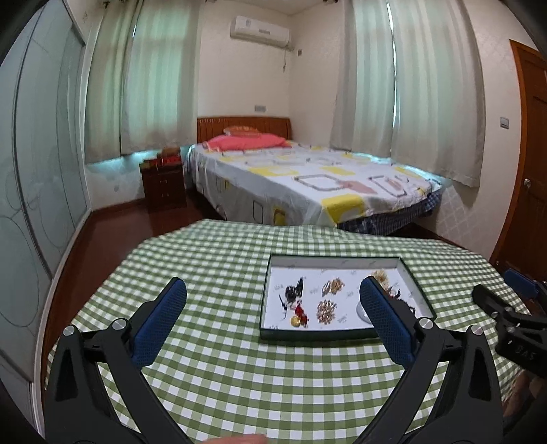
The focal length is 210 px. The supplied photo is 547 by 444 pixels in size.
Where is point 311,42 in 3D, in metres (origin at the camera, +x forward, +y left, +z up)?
(2.064, -0.512, 2.417)

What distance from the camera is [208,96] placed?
2158 millimetres

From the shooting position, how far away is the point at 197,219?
1.864m

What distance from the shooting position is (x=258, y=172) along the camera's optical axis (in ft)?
3.375

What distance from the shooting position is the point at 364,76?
1602 millimetres

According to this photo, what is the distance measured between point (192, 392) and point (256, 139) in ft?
7.540

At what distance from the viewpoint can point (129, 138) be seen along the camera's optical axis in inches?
67.71

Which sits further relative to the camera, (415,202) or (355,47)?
(355,47)

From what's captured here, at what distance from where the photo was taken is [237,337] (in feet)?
1.007

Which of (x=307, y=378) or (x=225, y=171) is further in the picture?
(x=225, y=171)

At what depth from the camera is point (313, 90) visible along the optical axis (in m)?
2.342

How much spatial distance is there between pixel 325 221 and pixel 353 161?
1184 mm

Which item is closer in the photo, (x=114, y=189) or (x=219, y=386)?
(x=219, y=386)

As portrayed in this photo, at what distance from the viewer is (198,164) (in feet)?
6.121

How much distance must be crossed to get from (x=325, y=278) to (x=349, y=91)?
84.60 inches

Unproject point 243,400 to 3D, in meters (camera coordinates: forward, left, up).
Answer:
(0.204, 0.040, -0.243)

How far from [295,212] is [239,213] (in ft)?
1.701

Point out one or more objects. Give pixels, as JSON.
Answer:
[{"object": "box", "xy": [270, 270]}]
